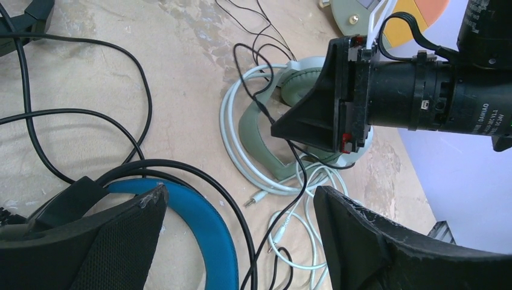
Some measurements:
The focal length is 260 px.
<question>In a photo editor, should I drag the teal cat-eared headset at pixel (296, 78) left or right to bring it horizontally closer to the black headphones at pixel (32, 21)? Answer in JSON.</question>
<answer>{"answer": "left"}</answer>
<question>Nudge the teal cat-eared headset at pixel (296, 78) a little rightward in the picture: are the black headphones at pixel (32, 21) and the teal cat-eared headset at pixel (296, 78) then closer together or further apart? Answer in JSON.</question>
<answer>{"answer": "further apart"}</answer>
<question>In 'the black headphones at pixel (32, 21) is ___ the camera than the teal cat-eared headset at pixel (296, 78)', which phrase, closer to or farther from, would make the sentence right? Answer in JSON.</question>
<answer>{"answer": "closer to"}</answer>
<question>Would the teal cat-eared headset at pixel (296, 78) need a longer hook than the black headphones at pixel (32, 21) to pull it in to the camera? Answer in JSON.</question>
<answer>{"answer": "yes"}</answer>
